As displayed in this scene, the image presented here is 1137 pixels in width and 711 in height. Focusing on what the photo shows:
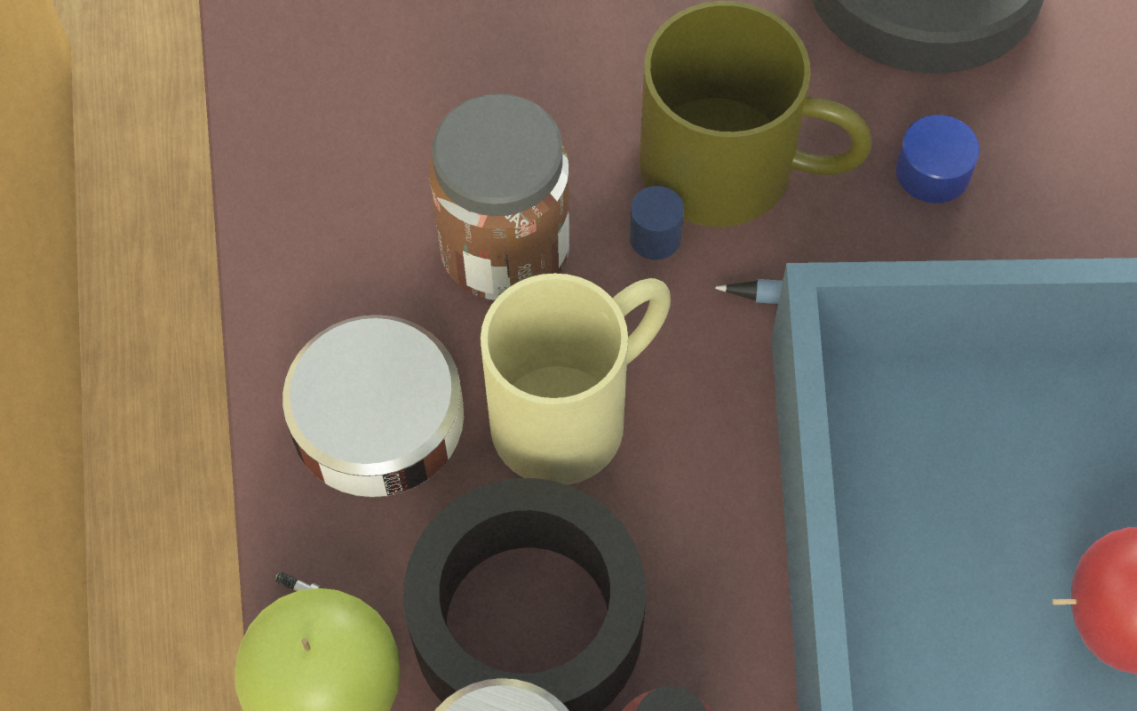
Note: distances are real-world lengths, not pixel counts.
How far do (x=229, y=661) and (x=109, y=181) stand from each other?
532 mm

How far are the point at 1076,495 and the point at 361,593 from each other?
1.131ft

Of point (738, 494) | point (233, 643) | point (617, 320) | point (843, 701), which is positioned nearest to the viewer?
point (843, 701)

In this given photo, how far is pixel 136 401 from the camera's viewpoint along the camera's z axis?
1.71 m

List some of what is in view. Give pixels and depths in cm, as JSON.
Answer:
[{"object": "can", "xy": [374, 405], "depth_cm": 84.5}, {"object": "cylinder", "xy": [656, 222], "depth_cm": 89.7}]

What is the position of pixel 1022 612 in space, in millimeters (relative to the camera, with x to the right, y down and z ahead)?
(211, 120, 830)

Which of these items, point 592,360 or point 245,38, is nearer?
point 592,360

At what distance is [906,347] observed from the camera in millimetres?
883

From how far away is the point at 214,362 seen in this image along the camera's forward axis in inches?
67.97

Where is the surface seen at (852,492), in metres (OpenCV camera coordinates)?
(0.136, 0.066, 0.858)

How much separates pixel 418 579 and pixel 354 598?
29 mm

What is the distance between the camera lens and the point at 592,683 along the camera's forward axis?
0.77 metres

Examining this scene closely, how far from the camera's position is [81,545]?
1624 mm

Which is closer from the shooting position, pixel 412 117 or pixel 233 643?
pixel 412 117

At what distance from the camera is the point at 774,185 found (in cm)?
91.2

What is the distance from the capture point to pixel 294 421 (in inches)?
33.16

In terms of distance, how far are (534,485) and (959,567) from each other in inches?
8.11

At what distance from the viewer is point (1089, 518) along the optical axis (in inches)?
33.49
